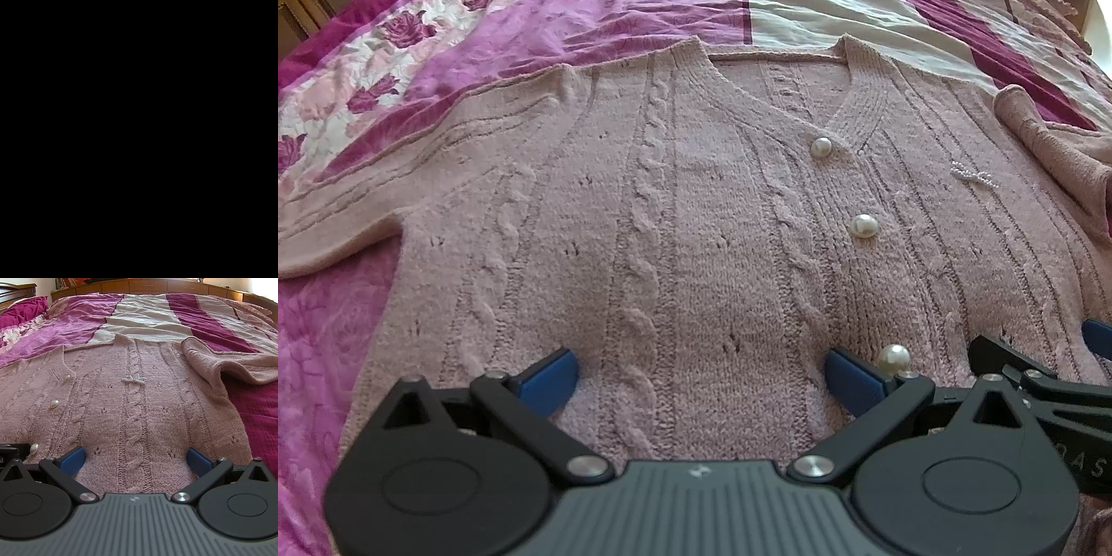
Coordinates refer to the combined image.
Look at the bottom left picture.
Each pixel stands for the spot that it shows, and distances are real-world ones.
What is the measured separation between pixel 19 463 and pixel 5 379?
0.331m

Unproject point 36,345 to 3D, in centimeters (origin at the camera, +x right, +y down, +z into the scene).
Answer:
(-35.1, -24.2, 42.5)

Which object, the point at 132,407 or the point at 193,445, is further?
the point at 132,407

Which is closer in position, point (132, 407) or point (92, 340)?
point (132, 407)

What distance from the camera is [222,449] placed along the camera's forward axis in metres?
0.136

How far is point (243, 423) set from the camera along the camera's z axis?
160 mm

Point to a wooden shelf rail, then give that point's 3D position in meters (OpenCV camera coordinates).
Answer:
(157, 286), at (0.266, -1.798, 1.649)

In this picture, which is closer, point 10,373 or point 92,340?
point 10,373

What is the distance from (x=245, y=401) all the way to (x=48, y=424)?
259mm

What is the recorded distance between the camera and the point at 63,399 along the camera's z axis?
19.5cm

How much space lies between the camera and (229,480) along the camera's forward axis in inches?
3.05

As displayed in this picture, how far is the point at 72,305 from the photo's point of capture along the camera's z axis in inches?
31.95

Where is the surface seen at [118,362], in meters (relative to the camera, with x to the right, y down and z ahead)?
(-0.036, -0.095, 0.268)

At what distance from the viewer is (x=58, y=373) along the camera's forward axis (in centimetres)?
25.9

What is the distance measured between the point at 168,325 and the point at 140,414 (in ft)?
1.220

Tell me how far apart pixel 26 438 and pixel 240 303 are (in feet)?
4.130

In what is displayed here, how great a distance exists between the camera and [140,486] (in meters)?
0.118

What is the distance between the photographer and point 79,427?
0.163m
